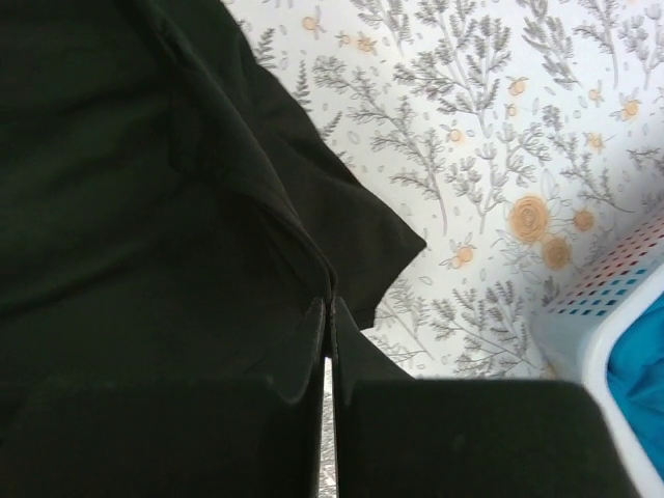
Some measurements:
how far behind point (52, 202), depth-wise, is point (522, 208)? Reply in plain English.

It's 8.1 centimetres farther away.

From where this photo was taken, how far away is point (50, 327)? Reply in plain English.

Roughly 25.8 centimetres from the viewpoint.

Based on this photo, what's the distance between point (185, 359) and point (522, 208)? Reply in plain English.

approx 28.7 centimetres

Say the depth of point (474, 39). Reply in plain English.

Its depth is about 31.2 centimetres.

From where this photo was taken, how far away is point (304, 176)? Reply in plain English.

About 28.4 centimetres.

